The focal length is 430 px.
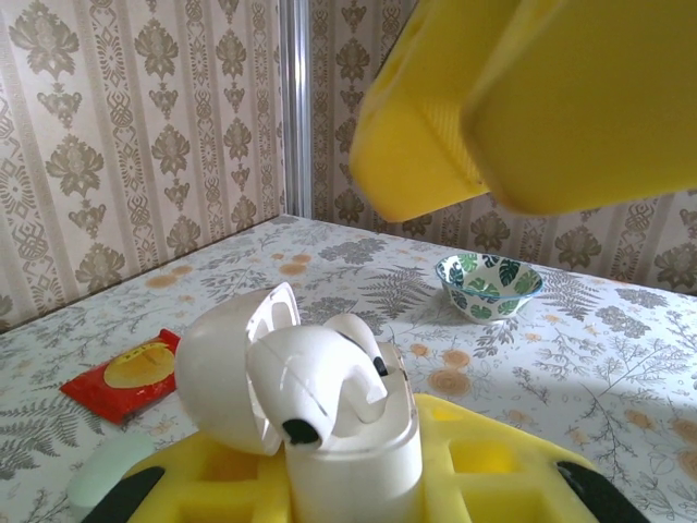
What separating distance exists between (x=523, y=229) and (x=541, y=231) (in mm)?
29

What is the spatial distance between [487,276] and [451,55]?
494mm

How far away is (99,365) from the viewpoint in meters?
0.390

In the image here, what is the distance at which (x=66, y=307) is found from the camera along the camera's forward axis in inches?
20.10

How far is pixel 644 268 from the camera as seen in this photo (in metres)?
0.646

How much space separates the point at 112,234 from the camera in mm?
568

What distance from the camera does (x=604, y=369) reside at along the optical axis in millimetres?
427

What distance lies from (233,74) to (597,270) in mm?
675

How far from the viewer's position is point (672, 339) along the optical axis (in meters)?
0.480

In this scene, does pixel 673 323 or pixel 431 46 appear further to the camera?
pixel 673 323

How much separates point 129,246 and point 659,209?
76.3 centimetres

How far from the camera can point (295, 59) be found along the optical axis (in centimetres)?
78.2

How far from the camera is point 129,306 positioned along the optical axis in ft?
1.697

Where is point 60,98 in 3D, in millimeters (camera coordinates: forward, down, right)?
(478, -186, -332)

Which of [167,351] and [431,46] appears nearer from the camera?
[431,46]

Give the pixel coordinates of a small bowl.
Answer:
[489, 286]

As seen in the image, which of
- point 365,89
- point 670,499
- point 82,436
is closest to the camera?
point 670,499

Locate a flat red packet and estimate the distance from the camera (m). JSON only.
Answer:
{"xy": [123, 374], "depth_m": 0.376}

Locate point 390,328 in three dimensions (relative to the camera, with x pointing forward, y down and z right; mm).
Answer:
(488, 76, 44)
